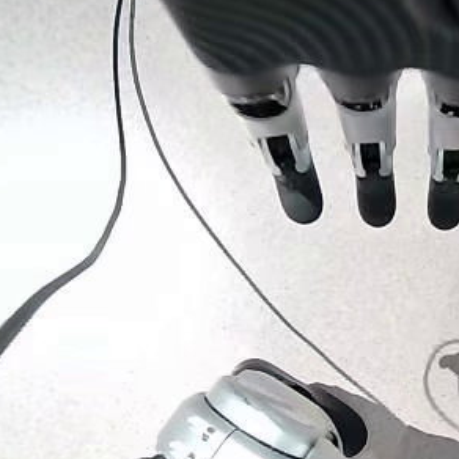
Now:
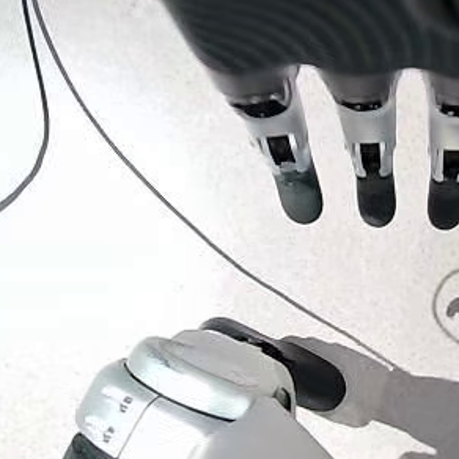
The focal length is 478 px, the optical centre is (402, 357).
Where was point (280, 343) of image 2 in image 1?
[310, 388]
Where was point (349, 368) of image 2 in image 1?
[371, 418]
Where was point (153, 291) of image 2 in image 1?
[198, 329]
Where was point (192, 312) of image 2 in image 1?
[234, 352]
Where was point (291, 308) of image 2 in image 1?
[317, 357]
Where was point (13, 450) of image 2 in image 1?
out of view
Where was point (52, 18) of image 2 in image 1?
[144, 84]
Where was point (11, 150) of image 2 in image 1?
[90, 192]
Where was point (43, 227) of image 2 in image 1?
[107, 263]
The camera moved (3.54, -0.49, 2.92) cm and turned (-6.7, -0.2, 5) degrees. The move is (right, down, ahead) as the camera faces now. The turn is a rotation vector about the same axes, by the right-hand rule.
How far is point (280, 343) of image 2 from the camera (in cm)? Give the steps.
In image 1: (310, 388)
Lens distortion: small
Corrected for the turn = (310, 388) rotated by (6.7, 0.2, -5) degrees = (312, 340)
Shift in x = 312 - 280 = 32 px
Pixels from centre = 312 - 402 = -90 px
Depth = (focal length · move right - pixels from centre · move ahead) / shift = (478 · 3.54 - (-90) · 2.92) / 32 = (1692.12 - (-262.8)) / 32 = 1954.92 / 32 = 61.1 cm
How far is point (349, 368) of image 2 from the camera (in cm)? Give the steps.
In image 1: (371, 418)
Lens distortion: small
Corrected for the turn = (371, 418) rotated by (6.7, 0.2, -5) degrees = (376, 364)
Shift in x = 376 - 349 = 27 px
Pixels from centre = 376 - 402 = -26 px
Depth = (focal length · move right - pixels from centre · move ahead) / shift = (478 · 3.54 - (-26) · 2.92) / 27 = (1692.12 - (-75.92)) / 27 = 1768.04 / 27 = 65.5 cm
